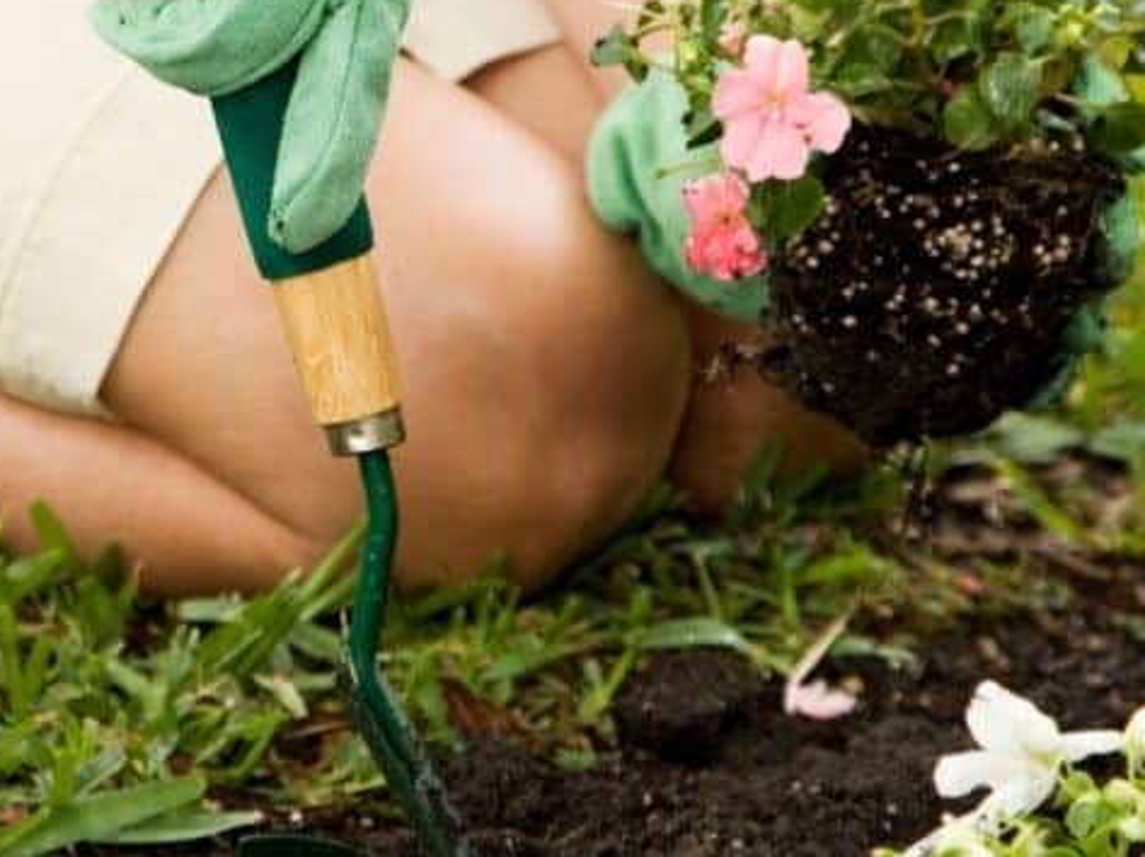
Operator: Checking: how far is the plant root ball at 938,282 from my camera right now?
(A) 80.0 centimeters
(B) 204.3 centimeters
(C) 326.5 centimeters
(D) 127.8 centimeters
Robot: (D) 127.8 centimeters
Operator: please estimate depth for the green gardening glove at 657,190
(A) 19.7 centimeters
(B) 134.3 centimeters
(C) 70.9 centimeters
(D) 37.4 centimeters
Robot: (B) 134.3 centimeters
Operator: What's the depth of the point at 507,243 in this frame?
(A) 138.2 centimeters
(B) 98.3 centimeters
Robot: (A) 138.2 centimeters
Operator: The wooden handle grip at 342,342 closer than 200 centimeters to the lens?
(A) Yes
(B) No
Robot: (A) Yes
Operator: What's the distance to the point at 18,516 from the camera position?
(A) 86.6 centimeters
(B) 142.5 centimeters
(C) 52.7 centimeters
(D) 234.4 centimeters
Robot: (B) 142.5 centimeters
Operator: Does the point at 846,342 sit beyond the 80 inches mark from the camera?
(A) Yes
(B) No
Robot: (B) No
